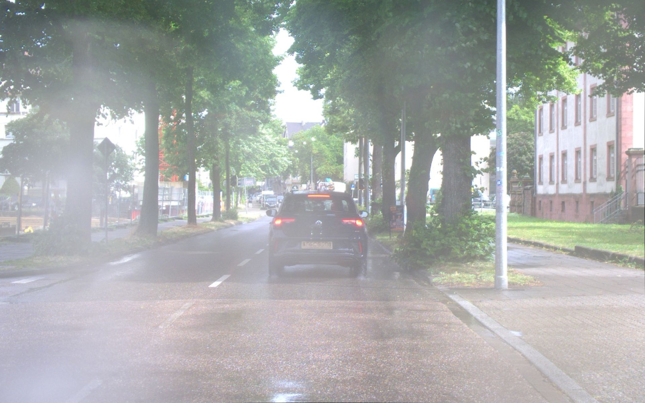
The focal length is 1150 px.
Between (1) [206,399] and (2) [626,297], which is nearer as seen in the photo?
(1) [206,399]

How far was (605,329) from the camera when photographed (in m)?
12.1

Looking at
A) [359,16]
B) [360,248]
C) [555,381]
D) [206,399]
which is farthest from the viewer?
[359,16]

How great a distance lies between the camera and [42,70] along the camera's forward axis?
2570 centimetres

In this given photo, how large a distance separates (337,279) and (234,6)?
1771 centimetres

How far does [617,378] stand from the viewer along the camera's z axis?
9.07 metres

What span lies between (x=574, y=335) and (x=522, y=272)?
27.9 feet

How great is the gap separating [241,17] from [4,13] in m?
9.36

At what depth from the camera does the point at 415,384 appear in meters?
8.59

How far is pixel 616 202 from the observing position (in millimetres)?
60080

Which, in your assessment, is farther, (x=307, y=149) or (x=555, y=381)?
(x=307, y=149)

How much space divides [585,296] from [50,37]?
53.4 ft

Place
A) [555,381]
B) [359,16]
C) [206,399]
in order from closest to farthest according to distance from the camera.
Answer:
[206,399] → [555,381] → [359,16]

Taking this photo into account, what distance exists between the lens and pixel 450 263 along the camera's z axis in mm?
21359

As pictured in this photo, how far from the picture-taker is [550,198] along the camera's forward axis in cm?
7852

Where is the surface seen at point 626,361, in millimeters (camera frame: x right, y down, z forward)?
(2590, 1384, 9745)

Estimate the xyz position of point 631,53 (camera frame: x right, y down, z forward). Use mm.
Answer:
(8171, -3767, 30262)

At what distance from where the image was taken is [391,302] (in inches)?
769

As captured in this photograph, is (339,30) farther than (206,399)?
Yes

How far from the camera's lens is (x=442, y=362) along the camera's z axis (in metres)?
9.84

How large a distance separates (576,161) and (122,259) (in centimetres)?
4875

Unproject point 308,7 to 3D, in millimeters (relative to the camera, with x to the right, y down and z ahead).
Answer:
(-405, -6266, 38279)

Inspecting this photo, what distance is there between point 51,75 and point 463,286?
1279cm
